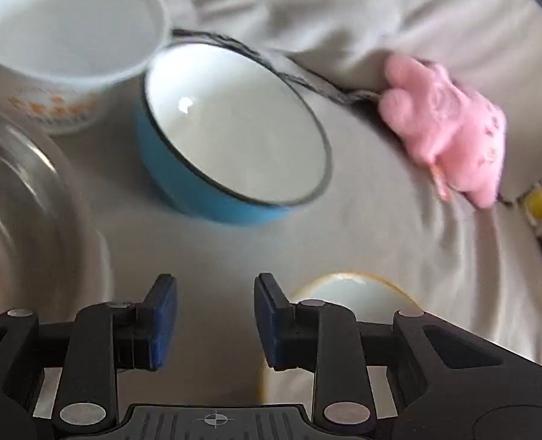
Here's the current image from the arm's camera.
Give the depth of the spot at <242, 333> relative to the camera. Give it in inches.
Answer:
Roughly 11.3 inches
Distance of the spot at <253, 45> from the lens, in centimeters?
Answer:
Roughly 47.1 centimeters
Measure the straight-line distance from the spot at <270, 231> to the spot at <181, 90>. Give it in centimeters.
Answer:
Roughly 12.6 centimeters
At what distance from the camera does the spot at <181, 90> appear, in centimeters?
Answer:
Roughly 30.7 centimeters
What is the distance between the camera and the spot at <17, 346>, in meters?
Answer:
Roughly 0.075 meters
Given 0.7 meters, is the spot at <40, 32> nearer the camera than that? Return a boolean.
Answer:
True
